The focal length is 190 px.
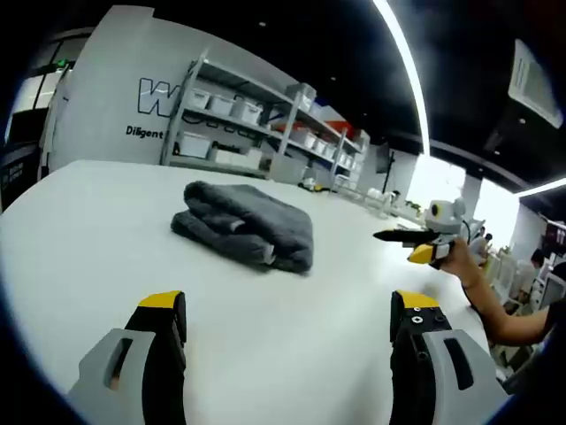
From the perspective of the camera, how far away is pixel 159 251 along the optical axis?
0.188m

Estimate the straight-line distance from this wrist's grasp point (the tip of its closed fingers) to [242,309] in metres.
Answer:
0.063

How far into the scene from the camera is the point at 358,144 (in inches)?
179.90

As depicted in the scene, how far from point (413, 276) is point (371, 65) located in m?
3.256

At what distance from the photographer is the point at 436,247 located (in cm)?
24.6

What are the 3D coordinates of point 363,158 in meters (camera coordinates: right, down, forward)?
(2.182, -1.500, 4.852)

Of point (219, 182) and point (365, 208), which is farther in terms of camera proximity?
point (365, 208)

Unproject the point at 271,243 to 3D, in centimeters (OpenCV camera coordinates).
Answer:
(-2.1, 4.1, 24.5)

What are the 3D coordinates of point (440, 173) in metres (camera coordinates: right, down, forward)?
(4.652, -1.174, 4.158)

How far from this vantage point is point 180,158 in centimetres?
178.0

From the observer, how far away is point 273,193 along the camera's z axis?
80.8 centimetres

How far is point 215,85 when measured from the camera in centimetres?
205.0

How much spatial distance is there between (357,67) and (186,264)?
3561mm

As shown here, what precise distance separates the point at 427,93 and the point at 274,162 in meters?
3.115

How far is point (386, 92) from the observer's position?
2.764 m

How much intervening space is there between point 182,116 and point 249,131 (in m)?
1.101

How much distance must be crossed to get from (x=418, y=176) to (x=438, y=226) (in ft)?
19.364

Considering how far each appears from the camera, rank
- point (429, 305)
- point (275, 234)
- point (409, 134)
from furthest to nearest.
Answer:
1. point (409, 134)
2. point (275, 234)
3. point (429, 305)

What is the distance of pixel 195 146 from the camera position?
1949 millimetres

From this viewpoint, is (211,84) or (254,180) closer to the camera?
(254,180)

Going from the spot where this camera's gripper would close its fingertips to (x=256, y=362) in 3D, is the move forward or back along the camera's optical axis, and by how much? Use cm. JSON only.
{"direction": "back", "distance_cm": 2.1}

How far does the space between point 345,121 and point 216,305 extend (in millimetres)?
5236

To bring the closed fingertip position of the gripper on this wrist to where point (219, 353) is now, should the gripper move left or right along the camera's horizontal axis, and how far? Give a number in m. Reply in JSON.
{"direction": "left", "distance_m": 0.046}

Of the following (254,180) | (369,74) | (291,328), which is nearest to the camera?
(291,328)

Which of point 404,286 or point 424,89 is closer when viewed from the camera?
point 404,286

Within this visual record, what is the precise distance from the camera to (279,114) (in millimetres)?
2999

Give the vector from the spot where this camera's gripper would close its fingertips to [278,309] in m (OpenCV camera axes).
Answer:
(-0.006, 0.046, 0.044)
